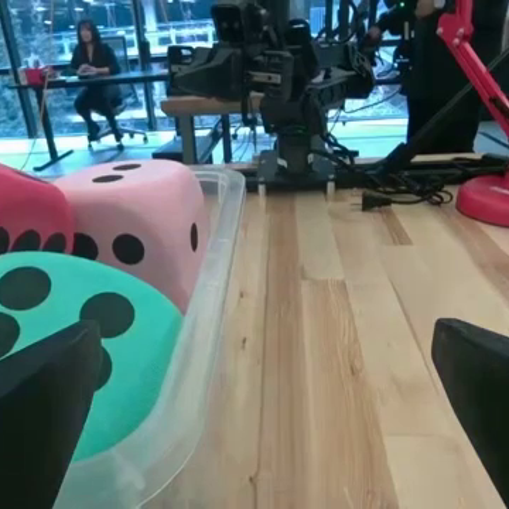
Do I correct left or right to get aligned with the pink die located at 136,198? Tell me briefly.
Left.
distance from camera to the pink die located at 136,198? Roughly is fine. Answer in a sentence.
I'd say 234 mm.
Along the hand's up/down axis, how far is the pink die located at 136,198 from the gripper's pointing line? Roughly is fine. Tell me briefly.
About 4 mm up.
